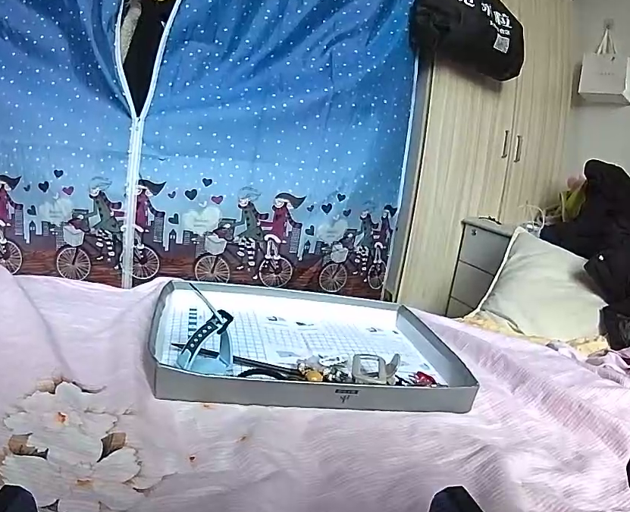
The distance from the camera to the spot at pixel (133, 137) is 109.7cm.
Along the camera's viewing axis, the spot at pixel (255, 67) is 120.0cm out.
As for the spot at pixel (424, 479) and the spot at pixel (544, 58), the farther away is the spot at pixel (544, 58).
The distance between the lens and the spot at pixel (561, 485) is 35.3cm.
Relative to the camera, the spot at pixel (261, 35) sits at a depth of 118.5cm.
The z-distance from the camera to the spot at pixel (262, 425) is 39.2cm.
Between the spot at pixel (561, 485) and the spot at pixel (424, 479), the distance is 14.7cm.
